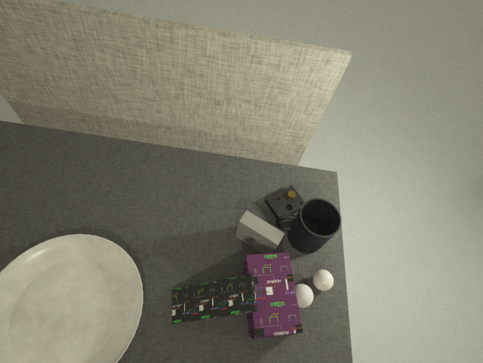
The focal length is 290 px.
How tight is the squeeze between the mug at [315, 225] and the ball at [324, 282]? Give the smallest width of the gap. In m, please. 0.04
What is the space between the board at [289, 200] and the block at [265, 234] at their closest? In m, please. 0.05
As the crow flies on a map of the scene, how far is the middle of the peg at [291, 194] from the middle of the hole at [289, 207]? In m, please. 0.03
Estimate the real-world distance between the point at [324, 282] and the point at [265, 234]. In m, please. 0.15
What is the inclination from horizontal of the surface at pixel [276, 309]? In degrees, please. 0
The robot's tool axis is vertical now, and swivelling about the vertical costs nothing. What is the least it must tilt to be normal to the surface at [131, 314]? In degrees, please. 27
